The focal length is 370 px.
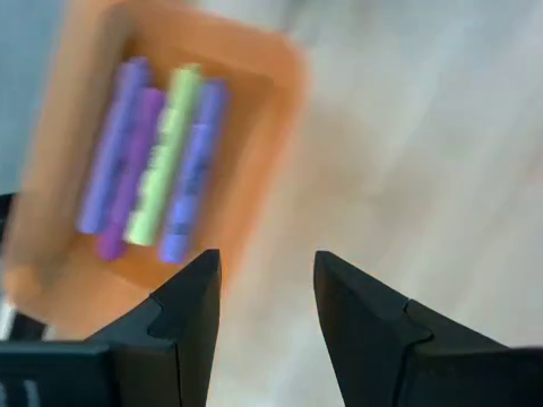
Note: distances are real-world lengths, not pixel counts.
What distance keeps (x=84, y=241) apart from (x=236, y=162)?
0.119 meters

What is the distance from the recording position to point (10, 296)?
19.9 cm

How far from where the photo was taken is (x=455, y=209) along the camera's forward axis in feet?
0.732

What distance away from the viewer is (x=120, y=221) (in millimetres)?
233

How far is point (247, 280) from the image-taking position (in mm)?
246

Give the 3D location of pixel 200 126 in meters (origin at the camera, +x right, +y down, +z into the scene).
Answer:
(-0.044, -0.048, 0.223)

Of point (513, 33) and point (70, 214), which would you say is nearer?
point (513, 33)

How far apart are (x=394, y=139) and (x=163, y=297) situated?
18.7 centimetres

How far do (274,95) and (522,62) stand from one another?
0.135 metres

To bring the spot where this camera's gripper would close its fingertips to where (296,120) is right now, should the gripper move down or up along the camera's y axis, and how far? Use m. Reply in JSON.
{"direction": "up", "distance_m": 0.071}

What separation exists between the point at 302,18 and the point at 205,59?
0.208 feet

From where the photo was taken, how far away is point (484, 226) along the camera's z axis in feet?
0.729

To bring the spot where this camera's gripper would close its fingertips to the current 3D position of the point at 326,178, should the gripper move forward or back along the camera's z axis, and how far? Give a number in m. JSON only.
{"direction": "forward", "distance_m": 0.121}

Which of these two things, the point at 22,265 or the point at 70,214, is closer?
the point at 22,265

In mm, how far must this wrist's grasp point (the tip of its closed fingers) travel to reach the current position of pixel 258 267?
136

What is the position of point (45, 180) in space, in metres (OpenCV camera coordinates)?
(-0.130, -0.013, 0.201)

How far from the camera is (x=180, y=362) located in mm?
57

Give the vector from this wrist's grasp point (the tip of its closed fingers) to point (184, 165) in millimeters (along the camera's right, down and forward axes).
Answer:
(-55, -44, 117)

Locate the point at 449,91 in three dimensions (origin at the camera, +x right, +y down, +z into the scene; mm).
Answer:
(100, -64, 216)

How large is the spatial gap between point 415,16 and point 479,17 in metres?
0.032

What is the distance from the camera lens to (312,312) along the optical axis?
242 mm

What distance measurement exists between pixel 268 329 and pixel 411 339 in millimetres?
198

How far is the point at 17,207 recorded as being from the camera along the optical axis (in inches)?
7.46

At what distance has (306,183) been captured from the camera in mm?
233

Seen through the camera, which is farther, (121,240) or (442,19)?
(121,240)
